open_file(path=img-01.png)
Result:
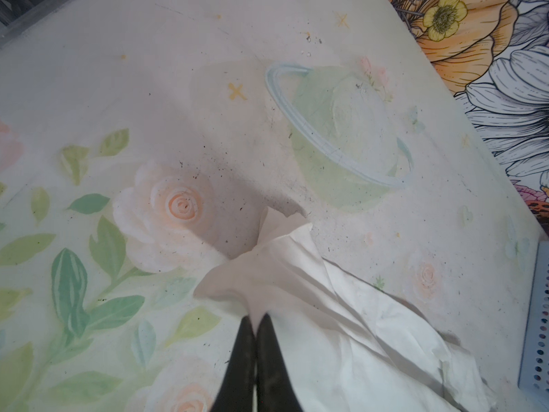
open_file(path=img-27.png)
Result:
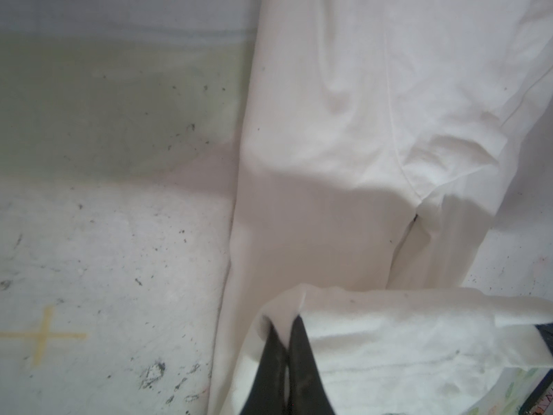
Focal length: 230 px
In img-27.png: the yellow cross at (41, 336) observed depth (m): 0.121
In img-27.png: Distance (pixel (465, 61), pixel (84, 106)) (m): 0.211
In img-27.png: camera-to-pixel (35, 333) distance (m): 0.120
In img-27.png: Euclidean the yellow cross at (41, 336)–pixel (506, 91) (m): 0.315
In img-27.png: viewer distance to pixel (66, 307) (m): 0.121
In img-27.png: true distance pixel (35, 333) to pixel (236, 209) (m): 0.110
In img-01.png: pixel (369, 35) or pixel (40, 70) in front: pixel (40, 70)
